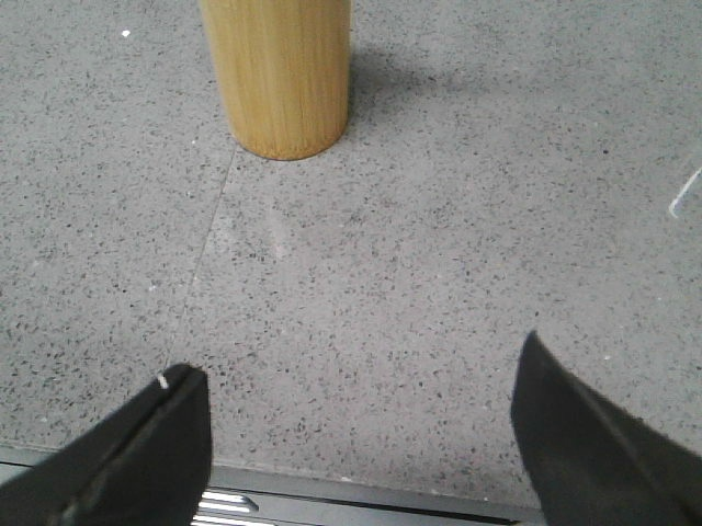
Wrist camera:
From the camera's point of view, how much farther is point <431, 206> than point <664, 393>? (in cm) 6.1 centimetres
Let me know the depth of point <535, 459>. (in cm) 10.4 centimetres
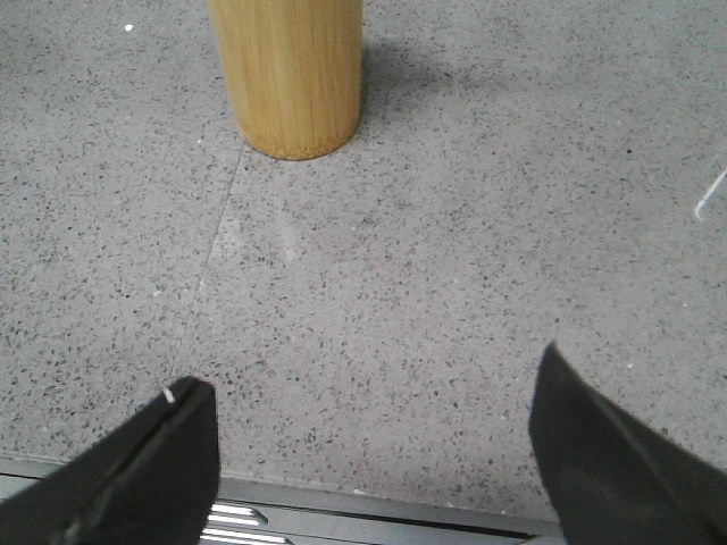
Let me know the depth of point <685, 64>. (in cm) 39.2 centimetres
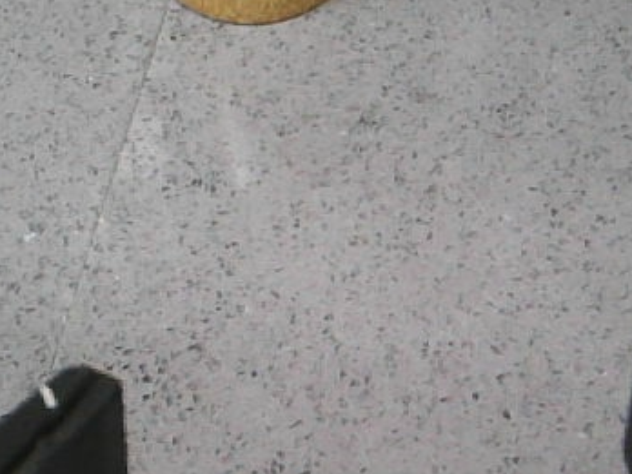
Let me know the depth of point <603, 278>. (in cm) 28.5 centimetres
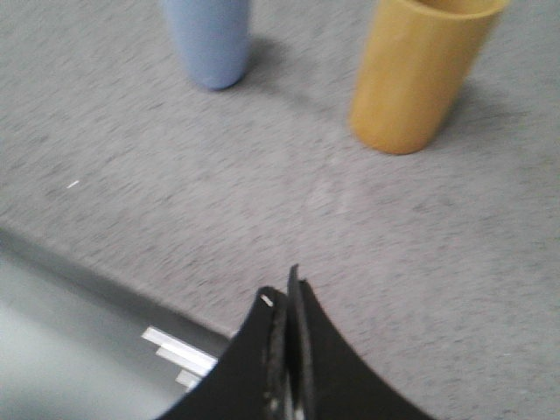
Let me know the depth of point <37, 29>. (in cm) 46.0 centimetres
